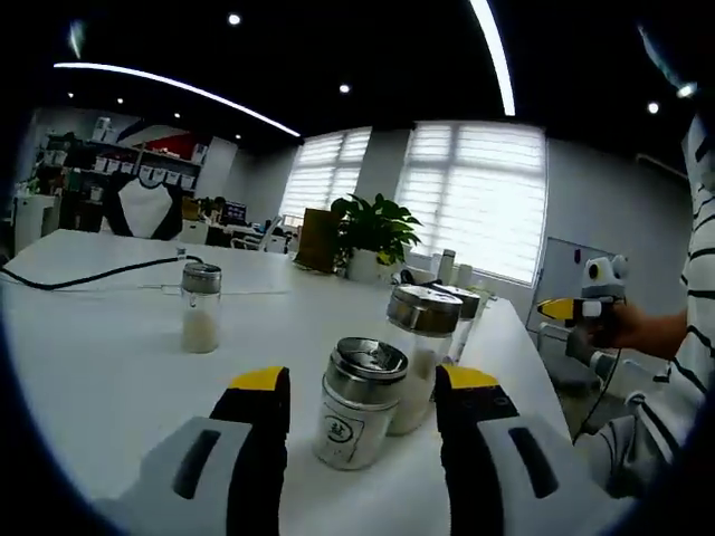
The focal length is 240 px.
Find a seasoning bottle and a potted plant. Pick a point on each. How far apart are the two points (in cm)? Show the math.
Seasoning bottle: at (422, 315), depth ≈ 14.5 cm
Potted plant: at (375, 231), depth ≈ 91.0 cm
Difference in the image plane ≈ 16.3 cm
Depth difference = 91.0 - 14.5 = 76.5 cm
Distance = sqrt(difference in the image plane^2 + depth difference^2) = sqrt(16.3^2 + 76.5^2) = 78.2 cm
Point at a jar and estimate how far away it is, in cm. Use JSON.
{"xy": [365, 371], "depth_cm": 10.0}
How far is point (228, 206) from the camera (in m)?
2.751
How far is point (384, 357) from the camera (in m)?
0.117
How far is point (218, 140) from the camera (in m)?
3.754
